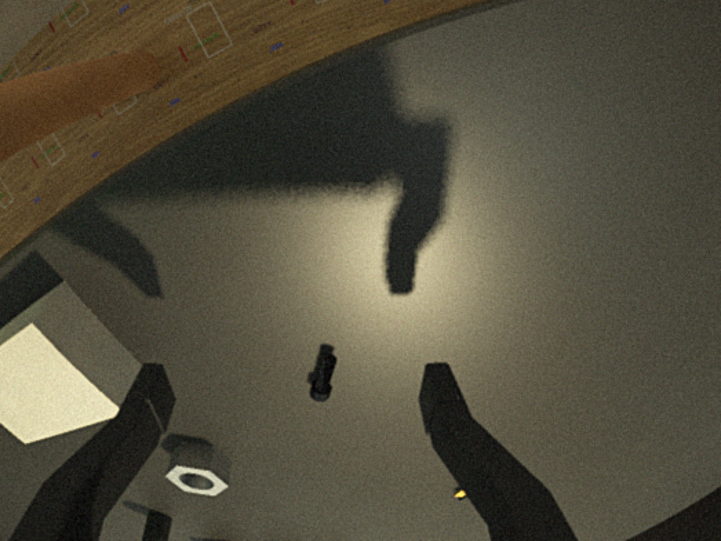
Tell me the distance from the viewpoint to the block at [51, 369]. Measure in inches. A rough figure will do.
Approx. 5 in

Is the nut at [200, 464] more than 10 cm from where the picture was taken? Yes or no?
Yes

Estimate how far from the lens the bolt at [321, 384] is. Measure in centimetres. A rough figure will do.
Approx. 17 cm

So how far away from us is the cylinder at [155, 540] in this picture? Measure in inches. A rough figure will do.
Approx. 9 in

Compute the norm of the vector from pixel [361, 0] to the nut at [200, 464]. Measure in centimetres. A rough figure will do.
Approx. 78 cm

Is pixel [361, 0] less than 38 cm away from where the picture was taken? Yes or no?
No

